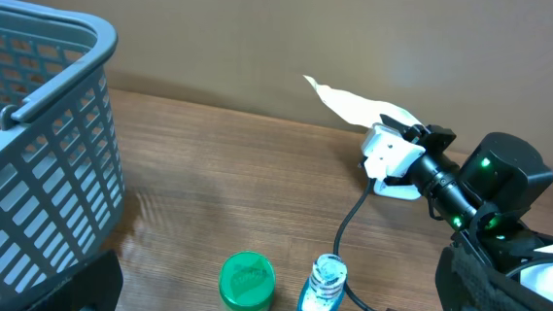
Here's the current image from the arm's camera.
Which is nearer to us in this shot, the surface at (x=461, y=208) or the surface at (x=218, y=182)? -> surface at (x=461, y=208)
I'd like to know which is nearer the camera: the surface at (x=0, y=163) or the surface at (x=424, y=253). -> surface at (x=0, y=163)
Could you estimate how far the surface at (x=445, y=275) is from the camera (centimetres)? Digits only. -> 9.0
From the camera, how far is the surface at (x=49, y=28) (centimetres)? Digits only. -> 35.8
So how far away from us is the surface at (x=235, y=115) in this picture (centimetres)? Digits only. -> 69.3
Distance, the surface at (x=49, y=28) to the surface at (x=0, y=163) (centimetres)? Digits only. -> 20.9
